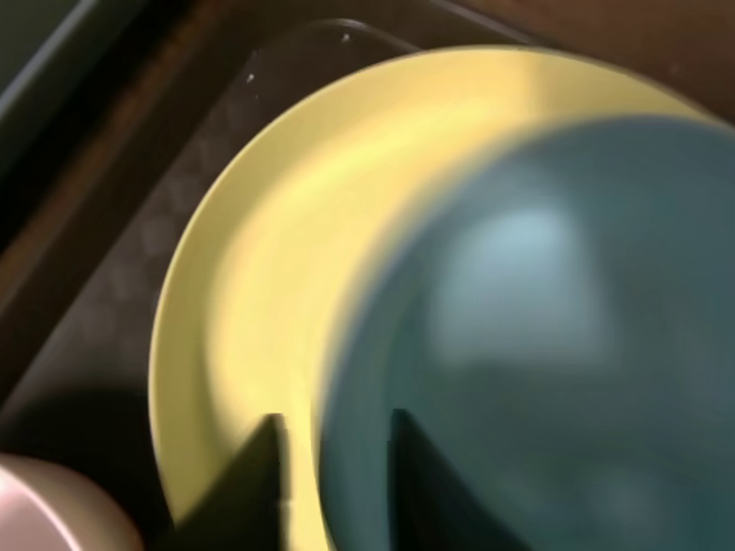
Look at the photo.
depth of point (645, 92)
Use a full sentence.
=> Relative to the camera, point (645, 92) sits at a depth of 15.0 cm.
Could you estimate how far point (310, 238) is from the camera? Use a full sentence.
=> Point (310, 238) has a depth from the camera of 16.0 cm.
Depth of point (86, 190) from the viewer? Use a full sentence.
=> By my estimate, point (86, 190) is 16.8 cm from the camera.
